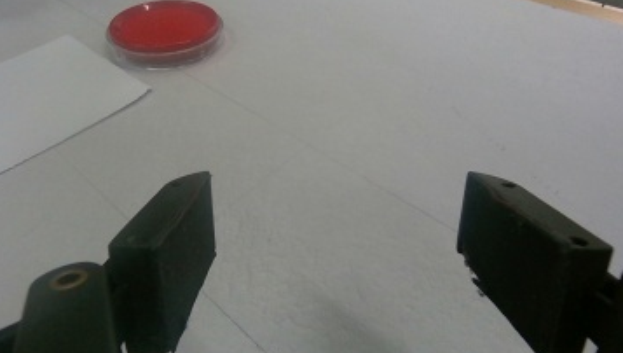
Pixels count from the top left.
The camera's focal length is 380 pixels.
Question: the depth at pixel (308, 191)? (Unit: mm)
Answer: approx. 182 mm

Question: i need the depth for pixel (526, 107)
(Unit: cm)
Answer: approx. 23.8 cm

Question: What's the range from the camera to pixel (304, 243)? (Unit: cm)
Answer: approx. 16.2 cm

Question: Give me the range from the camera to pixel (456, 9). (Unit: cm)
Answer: approx. 33.1 cm

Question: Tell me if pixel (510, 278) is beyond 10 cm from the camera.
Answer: nope

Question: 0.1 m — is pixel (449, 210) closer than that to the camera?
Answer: nope

